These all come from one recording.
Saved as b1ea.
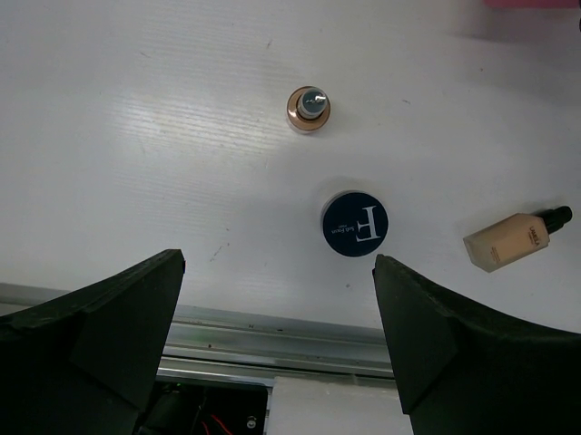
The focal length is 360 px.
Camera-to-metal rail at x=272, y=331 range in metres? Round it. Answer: Its depth is about 0.39 m.
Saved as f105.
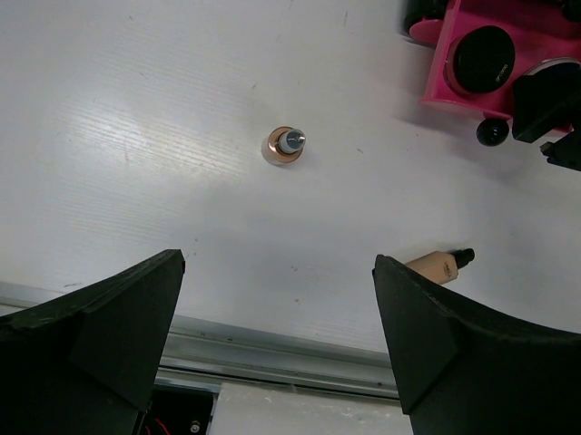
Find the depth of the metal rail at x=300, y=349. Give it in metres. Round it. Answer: I'd estimate 0.44 m.
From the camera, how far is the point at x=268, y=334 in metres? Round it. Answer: The depth is 0.43 m.
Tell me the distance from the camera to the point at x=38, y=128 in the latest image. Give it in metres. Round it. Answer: Around 0.35 m.
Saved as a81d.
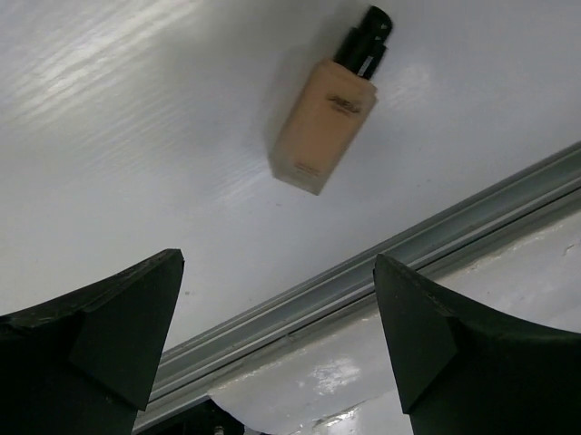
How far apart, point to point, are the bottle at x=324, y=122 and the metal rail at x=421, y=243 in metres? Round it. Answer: Straight line: 0.15 m.
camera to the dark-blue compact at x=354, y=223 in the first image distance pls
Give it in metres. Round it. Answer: 0.34 m.
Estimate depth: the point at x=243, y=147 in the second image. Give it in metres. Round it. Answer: 0.40 m.
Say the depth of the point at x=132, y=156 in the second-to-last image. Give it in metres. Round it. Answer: 0.38 m.
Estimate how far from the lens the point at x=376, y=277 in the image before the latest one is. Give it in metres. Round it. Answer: Its depth is about 0.15 m.
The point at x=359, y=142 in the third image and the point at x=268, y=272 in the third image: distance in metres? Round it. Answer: My estimate is 0.12 m.
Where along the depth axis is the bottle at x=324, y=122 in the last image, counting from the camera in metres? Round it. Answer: Looks like 0.19 m.
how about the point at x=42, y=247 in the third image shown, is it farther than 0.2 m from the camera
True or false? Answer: True.
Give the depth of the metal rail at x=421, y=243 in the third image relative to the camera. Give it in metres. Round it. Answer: Roughly 0.30 m from the viewpoint.
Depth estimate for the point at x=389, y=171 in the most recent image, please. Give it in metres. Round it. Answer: About 0.25 m.
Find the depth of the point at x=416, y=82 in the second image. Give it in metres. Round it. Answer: Close to 0.43 m.
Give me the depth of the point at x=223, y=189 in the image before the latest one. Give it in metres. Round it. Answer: That's 0.40 m.
